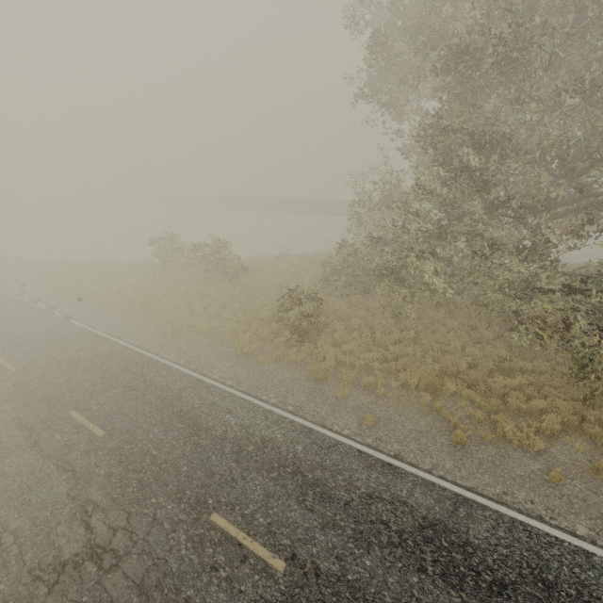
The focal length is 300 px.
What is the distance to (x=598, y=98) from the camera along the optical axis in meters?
7.97

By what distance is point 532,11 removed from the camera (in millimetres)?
6648

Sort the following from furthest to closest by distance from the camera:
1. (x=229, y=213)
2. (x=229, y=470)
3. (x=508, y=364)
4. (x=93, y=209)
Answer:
1. (x=93, y=209)
2. (x=229, y=213)
3. (x=508, y=364)
4. (x=229, y=470)

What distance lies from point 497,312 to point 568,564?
10846 mm

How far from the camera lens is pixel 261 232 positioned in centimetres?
3381

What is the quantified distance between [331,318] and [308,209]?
1050 inches

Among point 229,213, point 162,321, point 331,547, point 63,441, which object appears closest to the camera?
point 331,547

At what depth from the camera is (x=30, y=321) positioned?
707 inches

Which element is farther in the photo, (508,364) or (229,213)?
(229,213)

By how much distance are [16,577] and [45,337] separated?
40.8 feet

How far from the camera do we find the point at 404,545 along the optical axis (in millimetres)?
6859

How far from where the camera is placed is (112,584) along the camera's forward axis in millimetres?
6688

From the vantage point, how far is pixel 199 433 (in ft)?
32.7

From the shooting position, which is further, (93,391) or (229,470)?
(93,391)

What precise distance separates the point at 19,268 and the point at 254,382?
2687 centimetres

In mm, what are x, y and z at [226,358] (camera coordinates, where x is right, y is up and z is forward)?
(-3420, -2603, 13766)

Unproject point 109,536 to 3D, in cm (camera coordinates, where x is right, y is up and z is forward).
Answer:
(-478, -586, 751)

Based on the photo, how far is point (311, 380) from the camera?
1211 centimetres

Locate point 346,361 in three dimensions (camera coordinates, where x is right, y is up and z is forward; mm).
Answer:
(1900, -2539, 12797)

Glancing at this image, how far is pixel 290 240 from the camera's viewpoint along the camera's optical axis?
29.9 metres

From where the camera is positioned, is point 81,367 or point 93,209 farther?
point 93,209

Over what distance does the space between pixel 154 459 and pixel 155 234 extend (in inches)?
1331

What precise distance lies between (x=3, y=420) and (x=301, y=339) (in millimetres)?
11736
